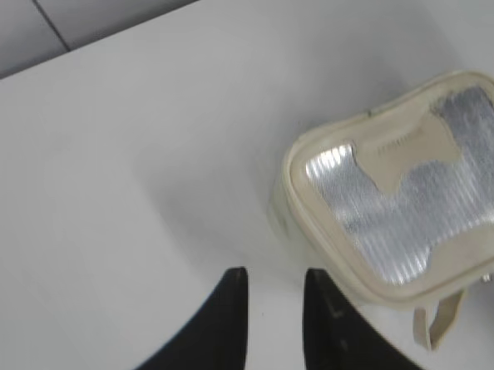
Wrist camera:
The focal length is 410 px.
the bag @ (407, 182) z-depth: 28.6 centimetres
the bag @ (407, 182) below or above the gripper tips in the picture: above
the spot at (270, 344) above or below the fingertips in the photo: below
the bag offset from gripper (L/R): 9.5 centimetres right
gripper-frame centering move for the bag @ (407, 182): 9.5 centimetres right and 2.7 centimetres down
